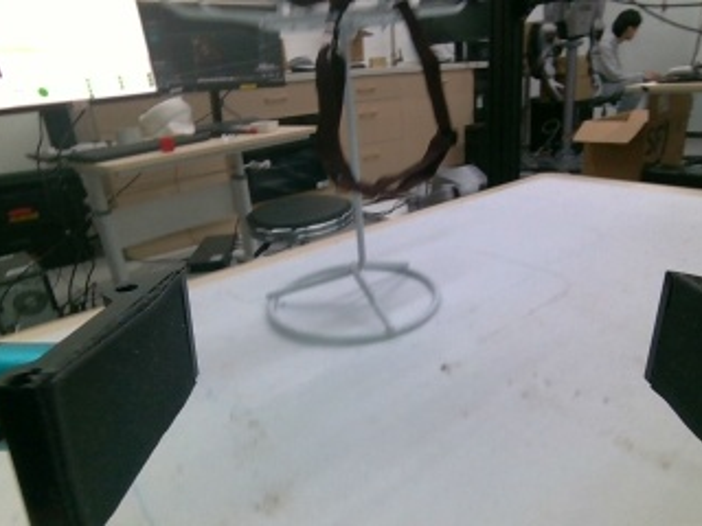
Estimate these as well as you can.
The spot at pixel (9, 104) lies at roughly 139 cm from the camera.
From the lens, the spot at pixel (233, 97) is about 248 cm away.
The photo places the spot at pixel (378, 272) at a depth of 43 cm.
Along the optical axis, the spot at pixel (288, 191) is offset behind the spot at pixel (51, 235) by 52 cm.
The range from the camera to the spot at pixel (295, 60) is 299 cm.
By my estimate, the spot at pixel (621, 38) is 345 cm from the camera.
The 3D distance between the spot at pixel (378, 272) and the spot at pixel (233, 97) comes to 231 cm.
